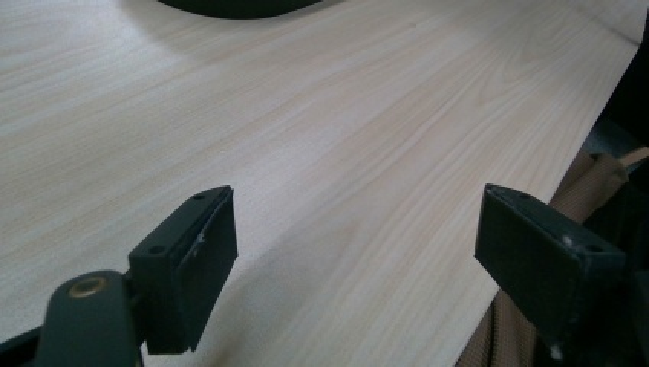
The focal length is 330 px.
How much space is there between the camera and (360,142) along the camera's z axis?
0.18 m

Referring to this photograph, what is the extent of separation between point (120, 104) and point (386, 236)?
143mm

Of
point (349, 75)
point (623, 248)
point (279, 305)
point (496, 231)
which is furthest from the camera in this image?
point (623, 248)

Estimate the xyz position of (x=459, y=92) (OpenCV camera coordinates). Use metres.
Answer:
(0.093, -0.063, 0.229)

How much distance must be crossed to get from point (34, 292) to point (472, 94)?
0.26 m

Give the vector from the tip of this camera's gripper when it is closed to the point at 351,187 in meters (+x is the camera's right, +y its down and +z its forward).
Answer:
(0.004, -0.006, 0.055)

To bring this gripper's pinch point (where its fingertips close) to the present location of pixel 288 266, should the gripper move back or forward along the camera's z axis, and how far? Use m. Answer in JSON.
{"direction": "forward", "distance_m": 0.028}

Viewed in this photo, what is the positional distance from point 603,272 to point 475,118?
0.574 feet

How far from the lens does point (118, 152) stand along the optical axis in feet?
0.48

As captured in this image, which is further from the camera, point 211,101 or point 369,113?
point 369,113

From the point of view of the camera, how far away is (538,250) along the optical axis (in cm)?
7.2

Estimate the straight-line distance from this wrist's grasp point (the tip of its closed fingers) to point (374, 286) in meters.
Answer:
0.05

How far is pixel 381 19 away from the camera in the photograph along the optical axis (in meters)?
0.25

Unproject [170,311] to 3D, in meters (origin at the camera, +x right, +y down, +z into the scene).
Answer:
(-0.031, 0.026, 0.066)

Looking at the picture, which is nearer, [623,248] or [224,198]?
[224,198]

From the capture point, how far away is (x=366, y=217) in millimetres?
162

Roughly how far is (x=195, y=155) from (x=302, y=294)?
3.18 inches

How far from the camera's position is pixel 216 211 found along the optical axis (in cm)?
8.5

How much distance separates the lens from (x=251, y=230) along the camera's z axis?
0.14 metres

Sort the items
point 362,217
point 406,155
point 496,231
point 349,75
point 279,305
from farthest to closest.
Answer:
1. point 349,75
2. point 406,155
3. point 362,217
4. point 279,305
5. point 496,231

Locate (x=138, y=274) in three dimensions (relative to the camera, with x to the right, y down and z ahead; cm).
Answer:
(-3.6, 1.8, 6.4)

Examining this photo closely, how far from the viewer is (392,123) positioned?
7.81 inches

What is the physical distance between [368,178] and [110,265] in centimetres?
11.9

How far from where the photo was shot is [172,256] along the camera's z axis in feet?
0.21

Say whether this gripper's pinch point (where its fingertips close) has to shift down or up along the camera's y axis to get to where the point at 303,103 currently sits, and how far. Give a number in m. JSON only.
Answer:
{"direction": "up", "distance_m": 0.053}
